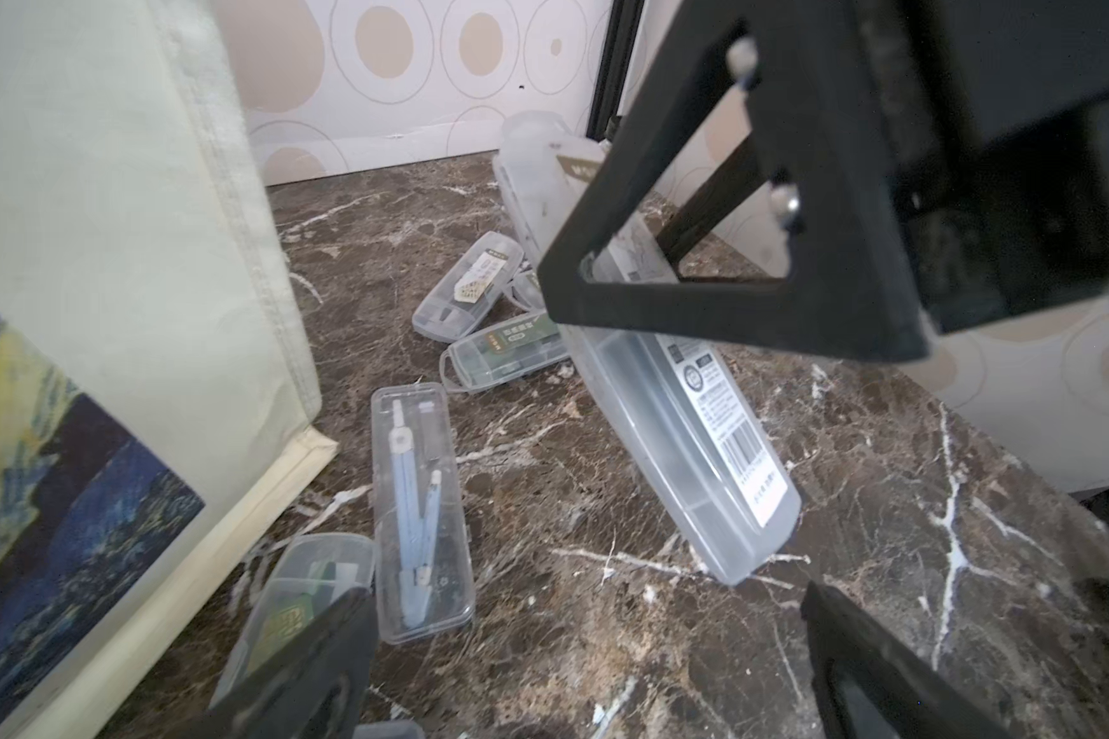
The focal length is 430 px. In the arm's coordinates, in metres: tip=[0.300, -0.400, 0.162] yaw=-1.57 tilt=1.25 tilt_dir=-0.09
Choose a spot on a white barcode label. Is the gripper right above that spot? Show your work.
White barcode label: pixel (705, 381)
Going straight down, the gripper lands at: (511, 713)
Error right in the image: about 0.026 m
Error up in the image: about 0.047 m
Image right, in the arm's axes = (cos(yaw), sin(yaw)) = (cos(-1.57), sin(-1.57)) = (0.001, -1.000)
Image up, in the arm's axes = (-sin(yaw), cos(yaw)) = (1.000, 0.001)
Move = error right * image right + error up * image up = 0.026 * (0.001, -1.000) + 0.047 * (1.000, 0.001) = (0.047, -0.026) m
Target = tip + move = (0.300, -0.400) + (0.047, -0.026) = (0.347, -0.426) m
Distance to move = sqrt(0.047^2 + (-0.026)^2) = 0.054 m
Lined up (within 0.02 m)? 0.054 >= 0.02, so no
